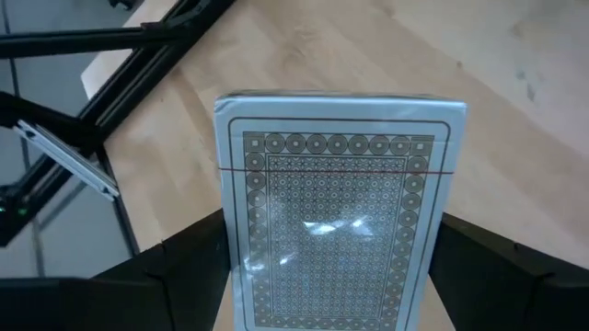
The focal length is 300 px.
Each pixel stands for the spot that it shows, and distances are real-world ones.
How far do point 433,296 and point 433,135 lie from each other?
8.23 inches

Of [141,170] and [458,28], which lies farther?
[141,170]

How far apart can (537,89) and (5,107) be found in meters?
0.58

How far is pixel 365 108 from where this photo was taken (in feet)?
0.25

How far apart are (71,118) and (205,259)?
48.6cm

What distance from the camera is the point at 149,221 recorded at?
0.40 m

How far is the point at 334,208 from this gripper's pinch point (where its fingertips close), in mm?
22

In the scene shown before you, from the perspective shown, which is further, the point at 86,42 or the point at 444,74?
the point at 86,42

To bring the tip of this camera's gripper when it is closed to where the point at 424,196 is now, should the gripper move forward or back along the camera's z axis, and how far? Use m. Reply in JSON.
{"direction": "back", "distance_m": 0.024}

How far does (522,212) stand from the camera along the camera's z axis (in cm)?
22.7

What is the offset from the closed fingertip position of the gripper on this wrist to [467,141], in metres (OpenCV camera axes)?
(0.138, -0.042, 0.146)

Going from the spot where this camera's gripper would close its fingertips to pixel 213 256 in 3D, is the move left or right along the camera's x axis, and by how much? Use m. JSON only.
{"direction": "left", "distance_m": 0.033}

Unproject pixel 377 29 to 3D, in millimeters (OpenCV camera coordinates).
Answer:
(88, -149, 319)

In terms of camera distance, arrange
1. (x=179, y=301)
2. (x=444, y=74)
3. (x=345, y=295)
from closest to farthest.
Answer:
(x=179, y=301) → (x=345, y=295) → (x=444, y=74)

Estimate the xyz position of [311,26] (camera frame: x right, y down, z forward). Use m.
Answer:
(0.019, -0.172, 0.359)

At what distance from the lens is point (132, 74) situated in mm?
461

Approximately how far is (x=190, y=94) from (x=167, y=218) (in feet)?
0.57

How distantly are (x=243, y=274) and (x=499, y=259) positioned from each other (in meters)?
0.07

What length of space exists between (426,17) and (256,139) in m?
0.30

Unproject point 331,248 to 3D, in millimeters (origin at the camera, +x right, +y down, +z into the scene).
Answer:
(11, 25, 93)

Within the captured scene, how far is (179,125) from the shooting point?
0.42 m

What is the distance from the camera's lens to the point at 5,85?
273.3 centimetres

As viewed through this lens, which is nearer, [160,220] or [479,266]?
[479,266]

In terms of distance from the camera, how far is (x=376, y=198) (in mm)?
86

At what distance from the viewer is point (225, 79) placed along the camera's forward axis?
1.308ft

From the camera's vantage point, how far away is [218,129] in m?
0.08

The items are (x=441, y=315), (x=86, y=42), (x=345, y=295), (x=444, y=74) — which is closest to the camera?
(x=345, y=295)
